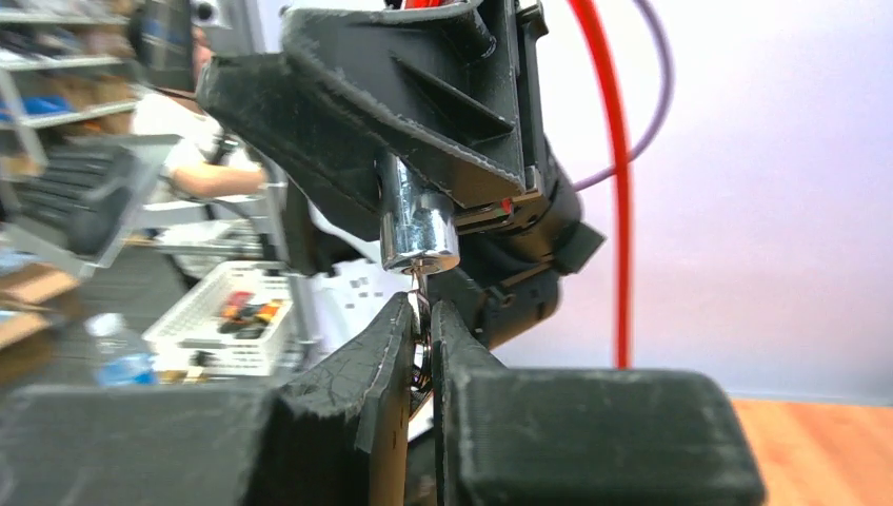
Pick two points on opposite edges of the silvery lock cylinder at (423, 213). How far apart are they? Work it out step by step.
Real size ≈ 2.1 cm
Edge pixels: (382, 215), (453, 213)
Size in the image = √((453 − 382)² + (215 − 213)²) = 71 px
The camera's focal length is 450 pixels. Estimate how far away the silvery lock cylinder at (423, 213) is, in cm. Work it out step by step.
Distance from the camera = focal length × real size ÷ size in the image = 450 × 2.1 ÷ 71 = 13.3 cm
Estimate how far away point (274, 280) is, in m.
1.04
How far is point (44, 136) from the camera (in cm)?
312.8
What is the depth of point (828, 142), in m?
0.59
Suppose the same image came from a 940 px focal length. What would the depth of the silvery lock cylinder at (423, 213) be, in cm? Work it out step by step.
Distance from the camera = focal length × real size ÷ size in the image = 940 × 2.1 ÷ 71 = 27.8 cm
